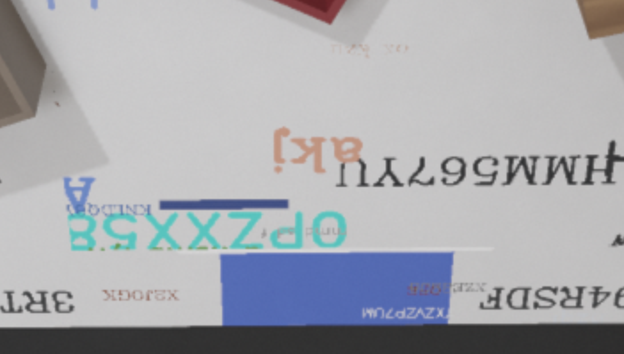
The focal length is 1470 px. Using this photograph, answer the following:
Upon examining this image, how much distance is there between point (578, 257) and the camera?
21.23 inches

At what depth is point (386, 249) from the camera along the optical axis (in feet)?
1.75

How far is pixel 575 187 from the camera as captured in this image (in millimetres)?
519

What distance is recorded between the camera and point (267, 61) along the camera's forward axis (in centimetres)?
48.3
